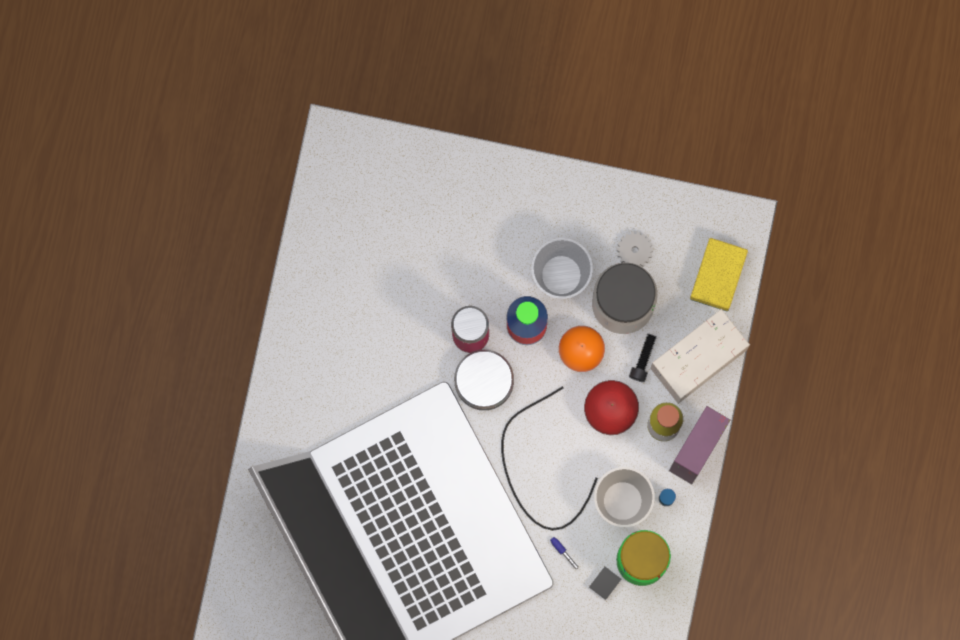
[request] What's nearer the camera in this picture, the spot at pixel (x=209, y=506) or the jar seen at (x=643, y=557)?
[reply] the jar seen at (x=643, y=557)
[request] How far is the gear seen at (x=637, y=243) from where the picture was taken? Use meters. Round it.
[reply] 5.5 metres
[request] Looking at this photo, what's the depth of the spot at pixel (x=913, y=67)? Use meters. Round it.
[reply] 6.4 metres
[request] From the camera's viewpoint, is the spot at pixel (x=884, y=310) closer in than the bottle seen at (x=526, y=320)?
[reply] no
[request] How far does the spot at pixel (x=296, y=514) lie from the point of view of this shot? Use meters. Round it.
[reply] 5.4 metres
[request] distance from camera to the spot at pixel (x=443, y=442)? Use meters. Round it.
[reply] 5.5 metres
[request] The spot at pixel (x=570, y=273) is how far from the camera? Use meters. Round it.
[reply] 5.5 metres
